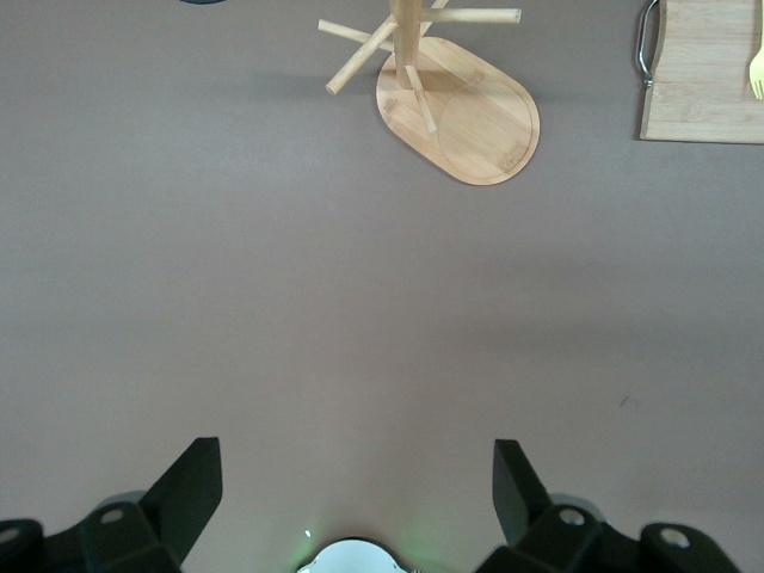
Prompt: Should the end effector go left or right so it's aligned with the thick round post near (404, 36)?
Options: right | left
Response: right

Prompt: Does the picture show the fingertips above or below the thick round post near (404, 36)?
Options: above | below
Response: below

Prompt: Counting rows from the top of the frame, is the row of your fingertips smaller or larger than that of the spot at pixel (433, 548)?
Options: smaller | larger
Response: smaller

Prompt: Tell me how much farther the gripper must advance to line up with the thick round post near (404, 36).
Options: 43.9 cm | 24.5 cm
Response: 24.5 cm

